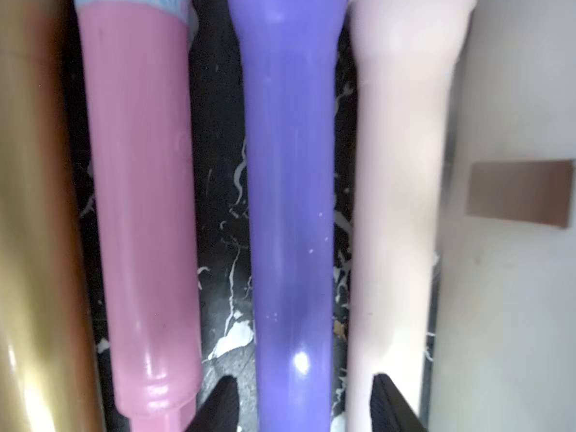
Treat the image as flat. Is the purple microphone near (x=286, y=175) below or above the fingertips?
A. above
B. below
A
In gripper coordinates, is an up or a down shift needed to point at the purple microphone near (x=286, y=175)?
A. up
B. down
A
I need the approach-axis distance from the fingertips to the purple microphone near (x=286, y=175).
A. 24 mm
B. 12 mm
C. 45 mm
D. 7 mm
C
